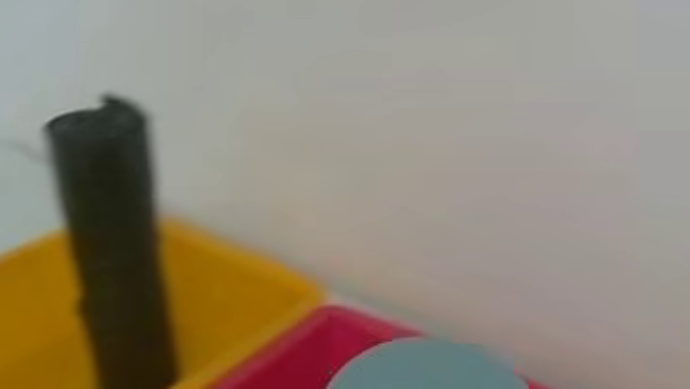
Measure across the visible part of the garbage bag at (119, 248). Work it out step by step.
True size ≈ 4.2 cm
Endpoints: (75, 258), (158, 241)
Apparent size = sqrt((158 - 75)^2 + (258 - 241)^2) = 85 px
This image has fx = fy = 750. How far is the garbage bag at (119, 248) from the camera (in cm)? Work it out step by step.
Depth = focal length * true size / apparent size = 750 * 4.2 / 85 = 37.1 cm
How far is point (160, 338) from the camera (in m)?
0.420
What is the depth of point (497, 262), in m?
0.465
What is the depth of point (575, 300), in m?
0.444
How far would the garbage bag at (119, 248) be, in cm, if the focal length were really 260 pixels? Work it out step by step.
Depth = focal length * true size / apparent size = 260 * 4.2 / 85 = 12.8 cm
